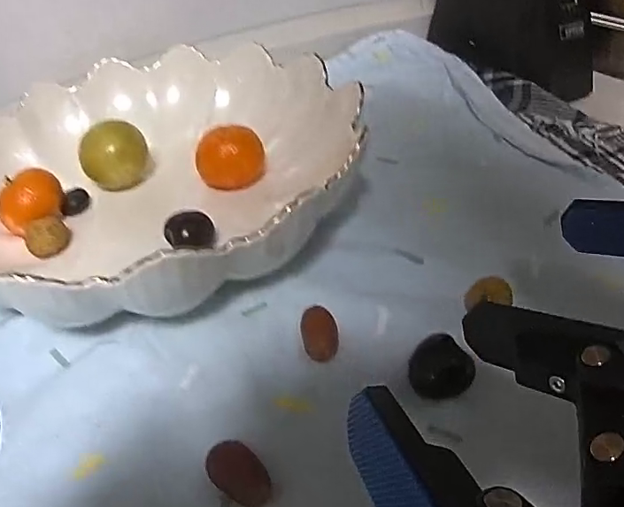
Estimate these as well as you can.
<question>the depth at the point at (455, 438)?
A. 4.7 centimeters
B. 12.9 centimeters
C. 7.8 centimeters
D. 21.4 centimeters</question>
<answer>D.</answer>
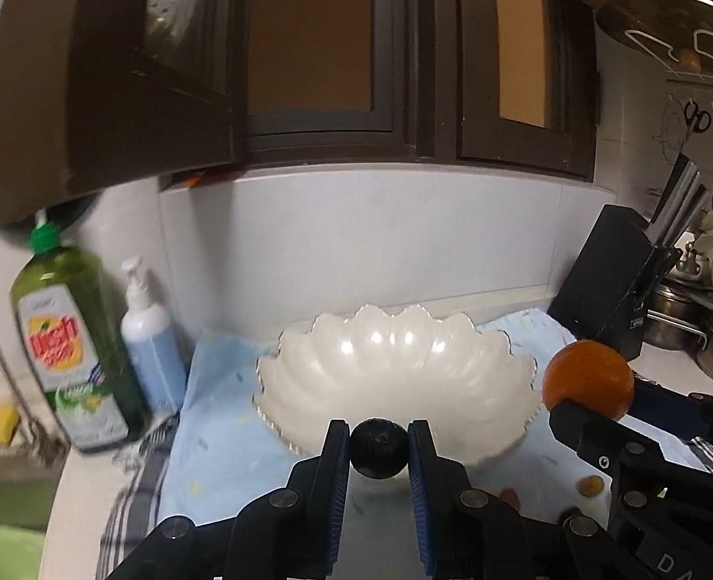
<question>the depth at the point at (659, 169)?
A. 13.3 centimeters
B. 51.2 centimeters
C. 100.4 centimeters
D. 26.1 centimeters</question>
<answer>B.</answer>
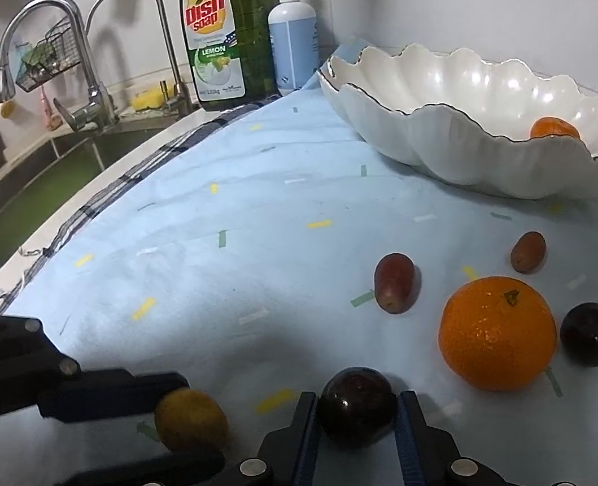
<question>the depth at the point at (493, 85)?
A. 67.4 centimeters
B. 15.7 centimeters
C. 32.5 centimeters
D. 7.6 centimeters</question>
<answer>C.</answer>
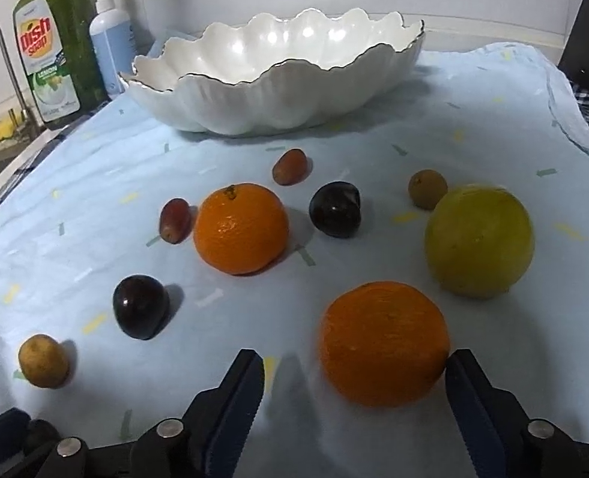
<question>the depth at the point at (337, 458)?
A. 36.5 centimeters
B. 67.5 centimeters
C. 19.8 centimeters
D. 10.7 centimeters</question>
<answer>D.</answer>
